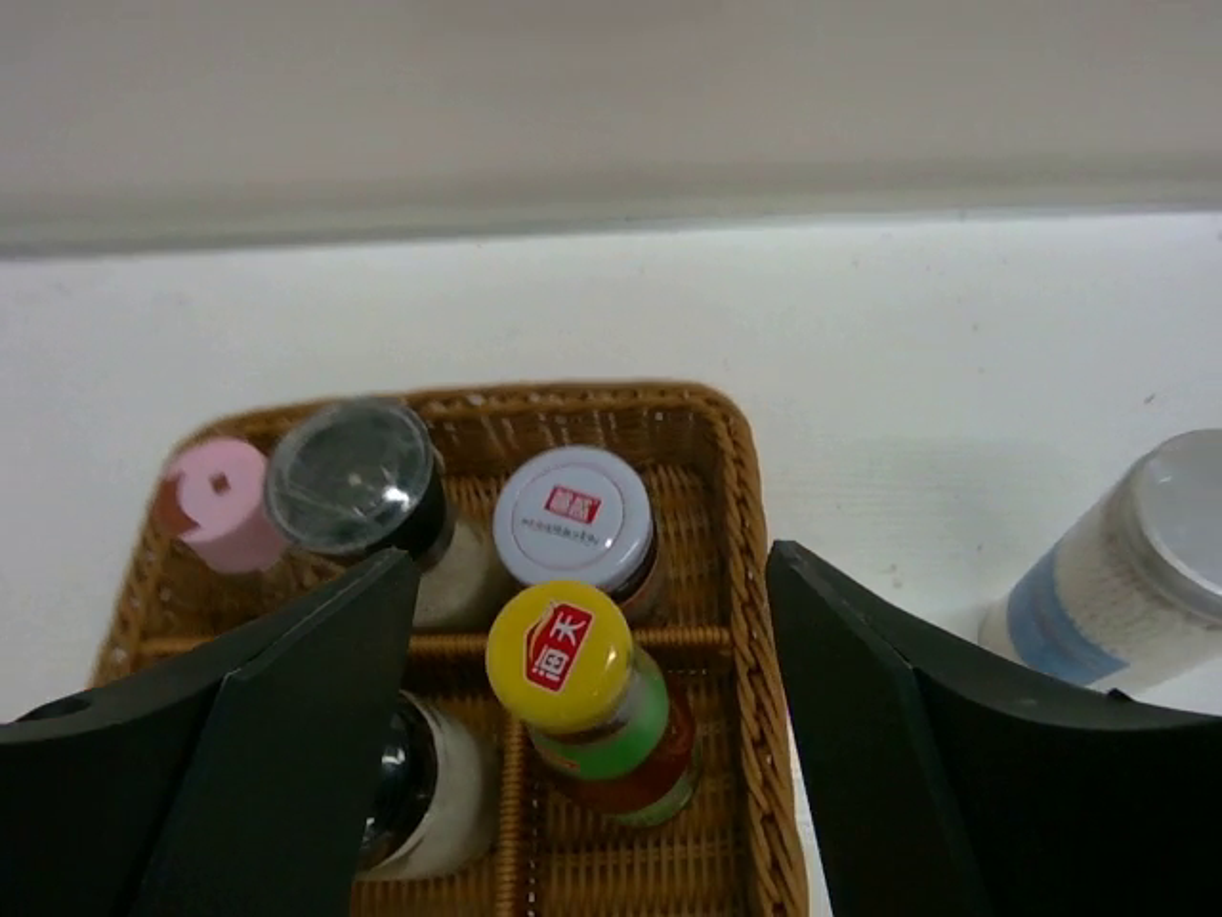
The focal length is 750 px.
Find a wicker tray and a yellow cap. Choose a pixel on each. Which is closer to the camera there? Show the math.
Wicker tray: pixel (728, 858), depth ~ 30.8 cm
Yellow cap: pixel (558, 660), depth ~ 16.6 cm
Comparison: 16.6 < 30.8
Closer to the camera: yellow cap
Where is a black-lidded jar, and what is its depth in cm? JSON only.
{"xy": [354, 491], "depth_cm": 26.1}
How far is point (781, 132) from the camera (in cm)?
46.6
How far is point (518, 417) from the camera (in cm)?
37.6
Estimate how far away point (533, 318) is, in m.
0.48
